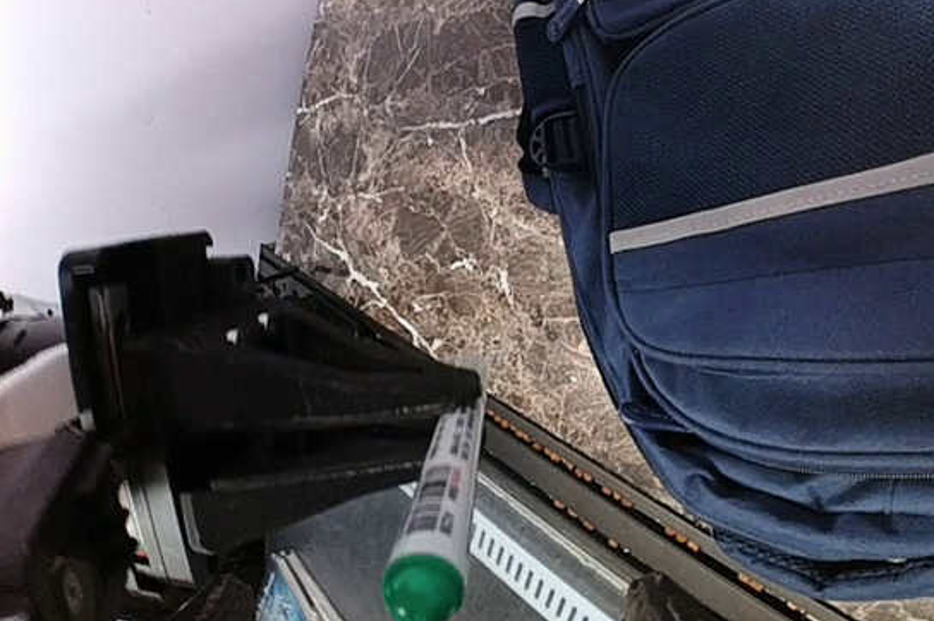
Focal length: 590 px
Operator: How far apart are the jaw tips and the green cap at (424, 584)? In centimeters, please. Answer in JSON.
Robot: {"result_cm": 2.7}
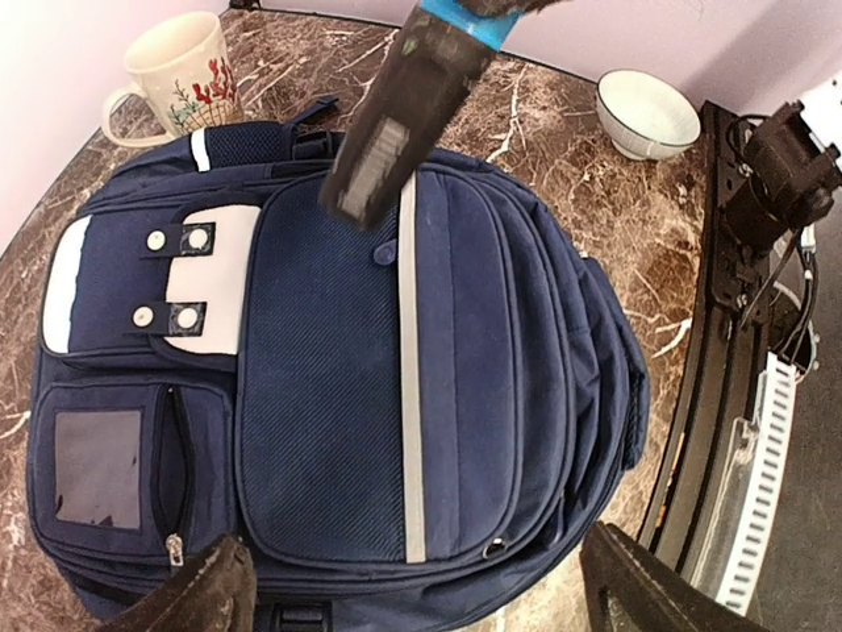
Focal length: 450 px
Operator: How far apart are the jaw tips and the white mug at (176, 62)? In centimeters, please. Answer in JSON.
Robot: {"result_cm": 37.2}
